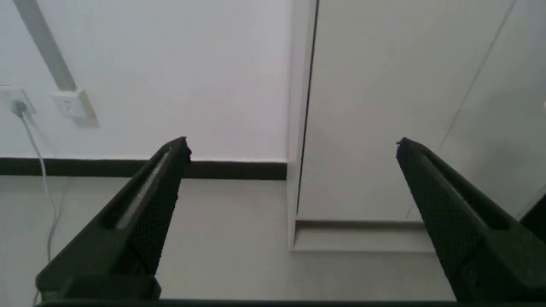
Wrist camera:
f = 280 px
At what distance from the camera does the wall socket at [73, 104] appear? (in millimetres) 562 millimetres
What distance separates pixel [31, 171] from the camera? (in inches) 27.1 inches
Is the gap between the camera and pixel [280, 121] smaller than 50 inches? yes
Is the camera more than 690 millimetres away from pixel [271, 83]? no
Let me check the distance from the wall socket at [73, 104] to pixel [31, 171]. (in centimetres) 27.5 centimetres
